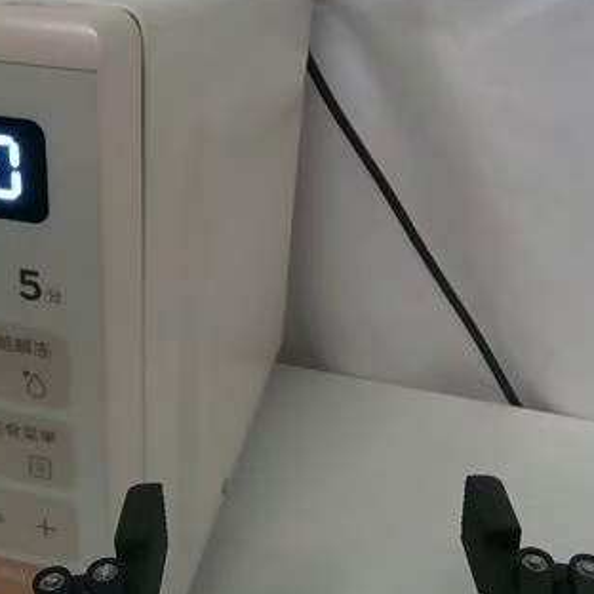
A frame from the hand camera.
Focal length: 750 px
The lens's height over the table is 270 mm.
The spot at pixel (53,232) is 205 mm above the table.
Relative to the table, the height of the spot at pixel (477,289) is 77 mm.
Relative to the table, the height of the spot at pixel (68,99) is 236 mm.
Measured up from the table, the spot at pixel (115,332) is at 180 mm.
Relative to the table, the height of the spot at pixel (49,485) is 131 mm.
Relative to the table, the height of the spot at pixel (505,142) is 171 mm.
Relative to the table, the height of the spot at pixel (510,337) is 48 mm.
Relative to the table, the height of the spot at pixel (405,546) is 0 mm.
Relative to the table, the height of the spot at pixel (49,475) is 134 mm.
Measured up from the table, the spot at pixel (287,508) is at 0 mm.
